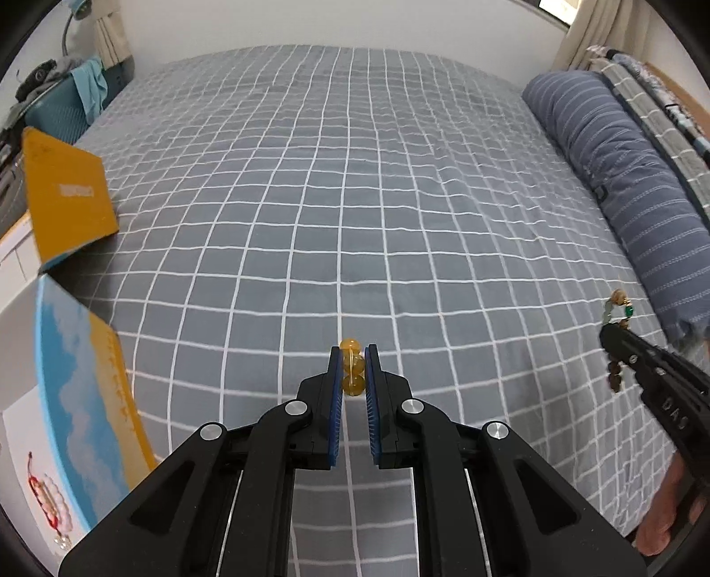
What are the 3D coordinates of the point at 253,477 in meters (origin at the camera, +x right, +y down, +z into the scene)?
(-0.022, 0.041, 0.046)

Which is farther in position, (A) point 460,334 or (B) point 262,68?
(B) point 262,68

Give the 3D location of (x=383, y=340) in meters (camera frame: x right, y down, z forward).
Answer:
(0.025, 0.045, 0.238)

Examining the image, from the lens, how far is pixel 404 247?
301 millimetres

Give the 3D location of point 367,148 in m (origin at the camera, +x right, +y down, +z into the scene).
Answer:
(0.021, -0.232, 0.412)

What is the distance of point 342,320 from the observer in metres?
0.244

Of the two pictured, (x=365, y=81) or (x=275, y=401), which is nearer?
(x=275, y=401)

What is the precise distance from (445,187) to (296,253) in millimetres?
250

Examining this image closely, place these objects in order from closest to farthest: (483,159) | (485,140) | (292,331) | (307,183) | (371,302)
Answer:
(292,331) → (371,302) → (307,183) → (483,159) → (485,140)

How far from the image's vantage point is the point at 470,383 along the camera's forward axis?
0.222 m

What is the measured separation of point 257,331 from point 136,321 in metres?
0.136

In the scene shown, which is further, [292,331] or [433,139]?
[433,139]

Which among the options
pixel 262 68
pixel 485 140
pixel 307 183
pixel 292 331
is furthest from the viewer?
pixel 262 68

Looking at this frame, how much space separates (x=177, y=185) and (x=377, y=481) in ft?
1.458

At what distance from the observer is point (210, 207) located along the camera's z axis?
1.001 feet

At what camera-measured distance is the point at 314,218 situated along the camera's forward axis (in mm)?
311

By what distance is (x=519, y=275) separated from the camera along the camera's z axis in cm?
29.8

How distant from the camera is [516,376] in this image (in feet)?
0.749

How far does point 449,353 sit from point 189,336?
0.239 metres

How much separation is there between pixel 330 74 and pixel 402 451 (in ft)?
2.644

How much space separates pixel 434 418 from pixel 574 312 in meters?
0.343

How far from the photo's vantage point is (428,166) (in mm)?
405

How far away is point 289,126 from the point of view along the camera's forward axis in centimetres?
43.5
